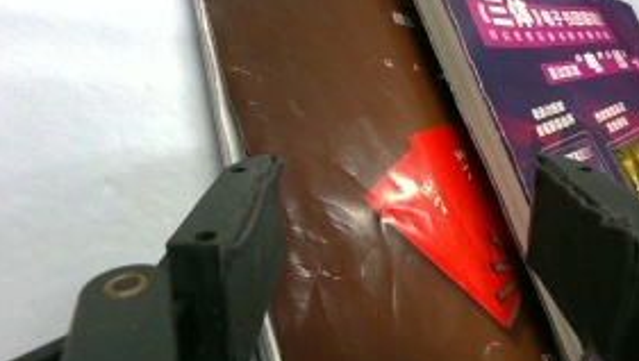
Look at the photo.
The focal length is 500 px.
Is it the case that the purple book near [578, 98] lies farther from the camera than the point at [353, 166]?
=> Yes.
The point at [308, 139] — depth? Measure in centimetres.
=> Maybe 14.7 centimetres.
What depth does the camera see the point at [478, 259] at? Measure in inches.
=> Maybe 6.3 inches.
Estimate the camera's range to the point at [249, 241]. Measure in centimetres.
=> Maybe 7.7 centimetres.
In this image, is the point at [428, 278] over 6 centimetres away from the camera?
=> Yes.
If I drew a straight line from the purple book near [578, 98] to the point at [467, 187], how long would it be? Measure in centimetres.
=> About 7.9 centimetres, straight-line.
